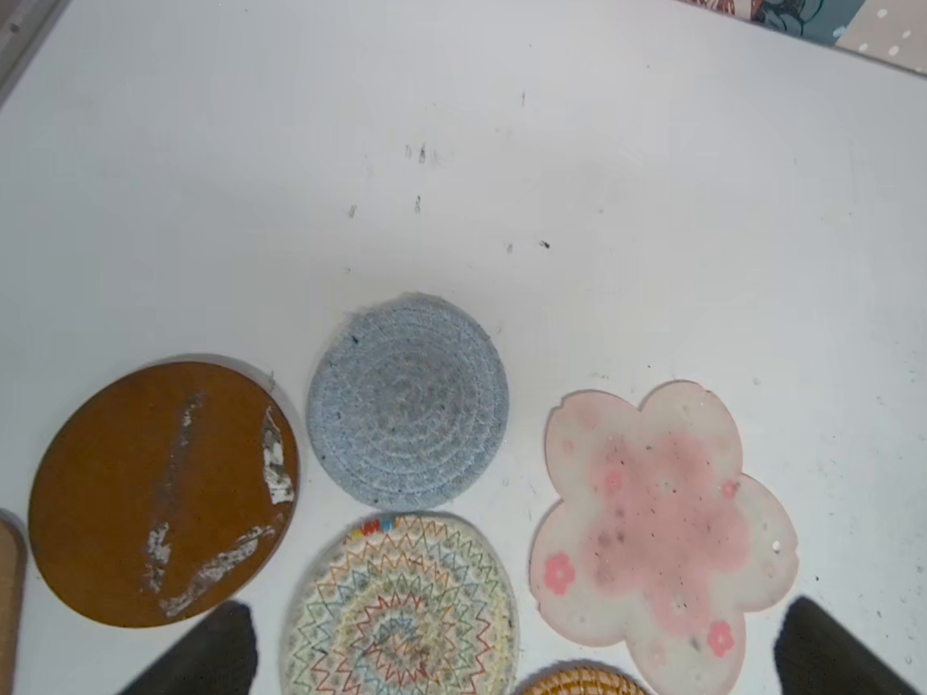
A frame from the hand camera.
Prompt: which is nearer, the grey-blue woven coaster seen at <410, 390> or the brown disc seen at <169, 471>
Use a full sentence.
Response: Between the grey-blue woven coaster seen at <410, 390> and the brown disc seen at <169, 471>, the one that comes first in depth is the brown disc.

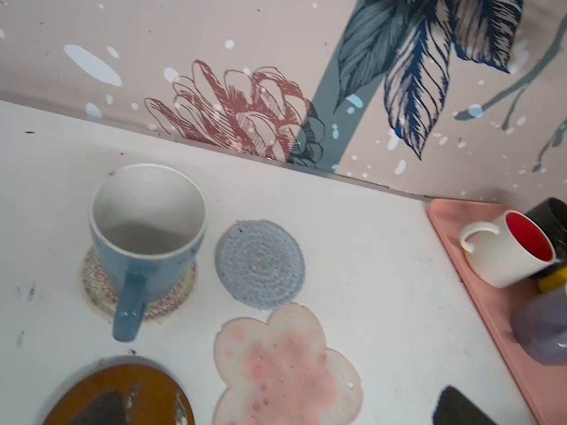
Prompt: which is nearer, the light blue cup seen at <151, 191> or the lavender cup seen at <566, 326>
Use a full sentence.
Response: Between the light blue cup seen at <151, 191> and the lavender cup seen at <566, 326>, the one that comes first in depth is the light blue cup.

